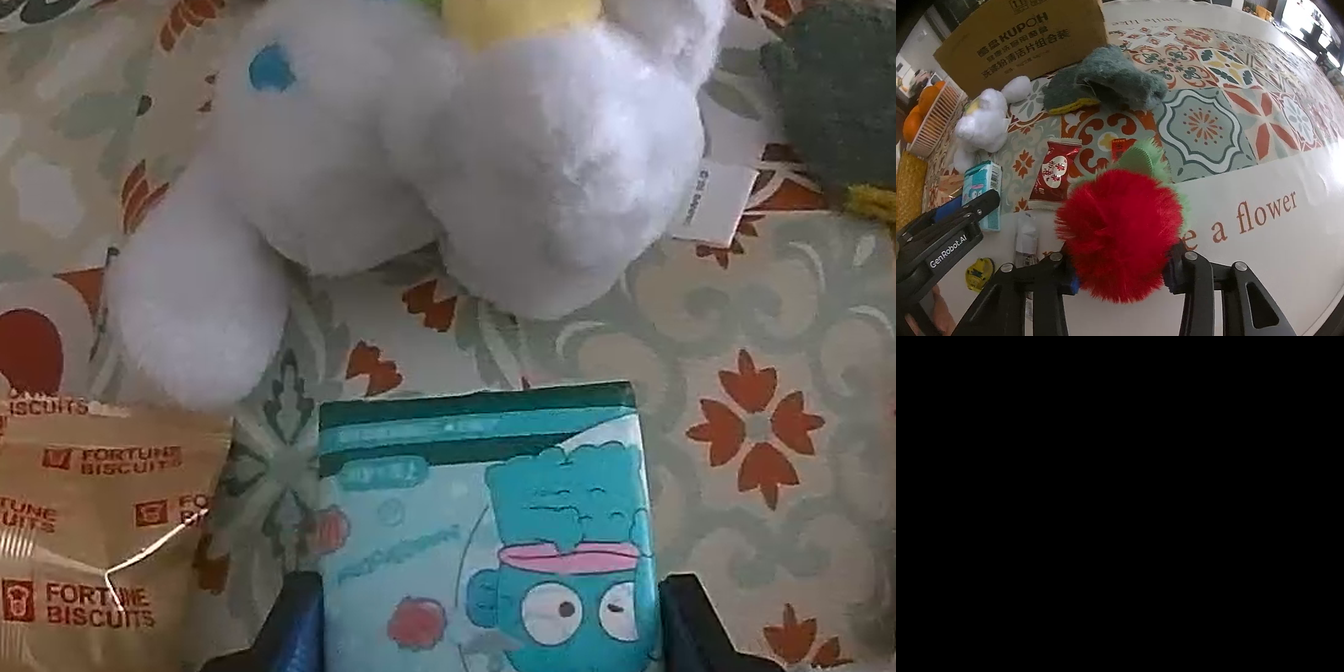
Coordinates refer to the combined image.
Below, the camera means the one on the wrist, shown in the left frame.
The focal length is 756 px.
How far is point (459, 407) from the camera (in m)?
0.117
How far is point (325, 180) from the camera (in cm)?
11.6
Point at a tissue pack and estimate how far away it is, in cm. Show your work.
Position in the image: (493, 611)
Endpoints: (326, 628), (658, 605)
Size in the image = √((658 − 326)² + (628 − 605)²) = 333 px
Real size ≈ 4.9 cm
Depth = focal length × real size / size in the image = 756 × 4.9 / 333 = 11.1 cm
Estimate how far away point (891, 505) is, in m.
0.139
